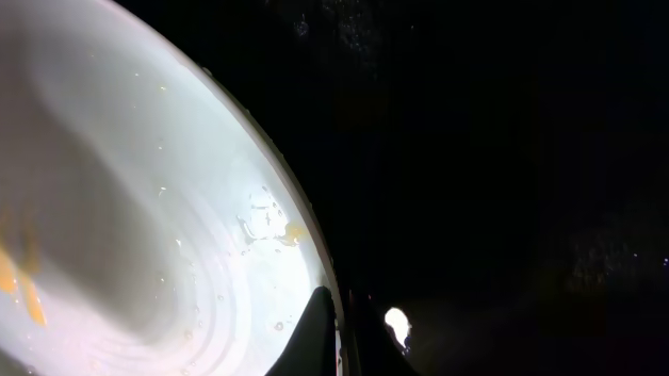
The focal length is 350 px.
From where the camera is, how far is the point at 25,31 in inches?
3.62

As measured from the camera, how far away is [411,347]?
0.333 feet

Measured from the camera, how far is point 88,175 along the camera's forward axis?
0.345 ft

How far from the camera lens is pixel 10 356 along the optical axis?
14.2 cm

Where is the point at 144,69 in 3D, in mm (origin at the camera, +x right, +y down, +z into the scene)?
(-50, -31, 89)

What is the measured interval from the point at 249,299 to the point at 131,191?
4.9 centimetres

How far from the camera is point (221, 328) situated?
0.112 m

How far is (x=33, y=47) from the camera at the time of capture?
9.3 cm

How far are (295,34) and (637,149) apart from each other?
77mm

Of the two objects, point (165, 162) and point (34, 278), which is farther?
point (34, 278)

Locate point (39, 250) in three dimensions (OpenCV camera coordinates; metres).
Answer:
(-0.105, 0.022, 0.121)

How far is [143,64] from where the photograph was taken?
8.8 cm

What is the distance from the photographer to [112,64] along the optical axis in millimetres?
90

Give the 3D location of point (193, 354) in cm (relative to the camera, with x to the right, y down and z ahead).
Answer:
(-4.9, 5.8, 12.0)

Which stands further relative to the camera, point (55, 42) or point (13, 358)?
point (13, 358)

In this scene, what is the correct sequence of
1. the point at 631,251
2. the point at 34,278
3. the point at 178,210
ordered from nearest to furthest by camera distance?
1. the point at 631,251
2. the point at 178,210
3. the point at 34,278

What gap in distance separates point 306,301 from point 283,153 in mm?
44

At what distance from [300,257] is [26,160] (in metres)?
0.094

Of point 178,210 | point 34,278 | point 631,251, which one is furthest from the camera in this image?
point 34,278

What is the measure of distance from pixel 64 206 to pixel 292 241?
7.9 centimetres

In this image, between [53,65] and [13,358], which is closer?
[53,65]

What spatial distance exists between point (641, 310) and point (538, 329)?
0.076 ft

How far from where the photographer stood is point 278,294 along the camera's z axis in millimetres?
103
